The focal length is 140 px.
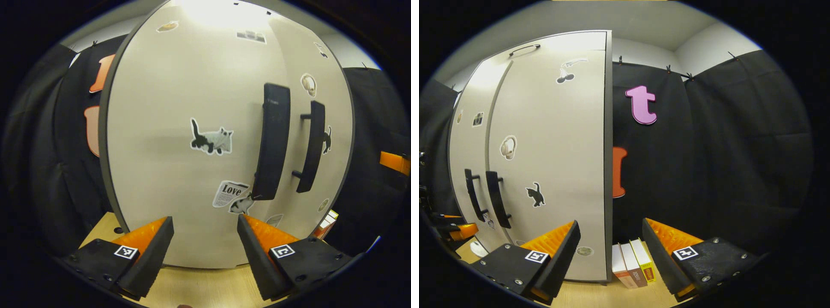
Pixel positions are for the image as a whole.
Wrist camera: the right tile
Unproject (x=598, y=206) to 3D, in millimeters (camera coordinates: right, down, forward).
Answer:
(-48, 119, 246)

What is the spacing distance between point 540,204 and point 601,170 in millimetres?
148

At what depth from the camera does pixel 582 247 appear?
236mm

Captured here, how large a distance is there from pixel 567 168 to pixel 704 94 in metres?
0.98

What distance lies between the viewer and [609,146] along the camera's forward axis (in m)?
0.25

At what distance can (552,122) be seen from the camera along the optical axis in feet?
0.72

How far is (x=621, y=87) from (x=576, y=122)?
0.64 meters

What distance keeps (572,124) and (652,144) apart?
0.57 meters

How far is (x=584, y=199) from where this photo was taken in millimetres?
238

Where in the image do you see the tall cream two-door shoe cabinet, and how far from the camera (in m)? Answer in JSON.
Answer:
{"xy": [547, 149], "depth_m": 0.216}

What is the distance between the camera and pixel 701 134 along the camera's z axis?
30.56 inches

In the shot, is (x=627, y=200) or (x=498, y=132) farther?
(x=627, y=200)

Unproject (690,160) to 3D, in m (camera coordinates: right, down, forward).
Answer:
(0.415, 0.041, 0.782)

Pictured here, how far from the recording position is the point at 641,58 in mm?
1096

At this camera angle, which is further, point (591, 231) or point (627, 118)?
point (627, 118)

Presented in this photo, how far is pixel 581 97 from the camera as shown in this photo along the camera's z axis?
233mm

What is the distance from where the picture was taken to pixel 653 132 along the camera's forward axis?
2.457 feet

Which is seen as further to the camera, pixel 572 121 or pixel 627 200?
pixel 627 200
